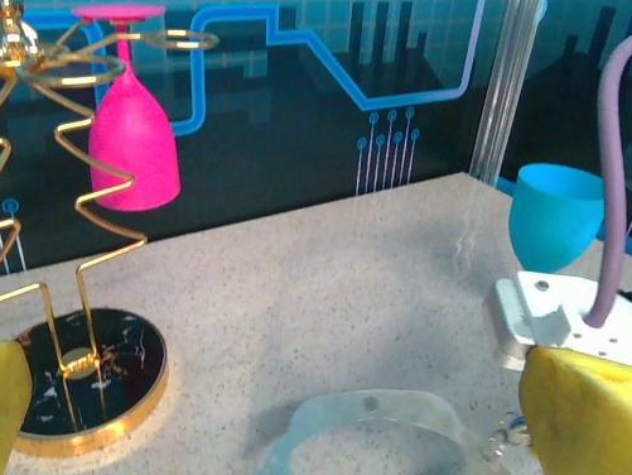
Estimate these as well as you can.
<question>left or right of the gripper, the blue goblet at (556, 211)?</question>
<answer>right</answer>
<question>Does the TCP fall short of the blue goblet at (556, 211) after 20 cm along its heading? (yes/no)</question>
<answer>yes</answer>
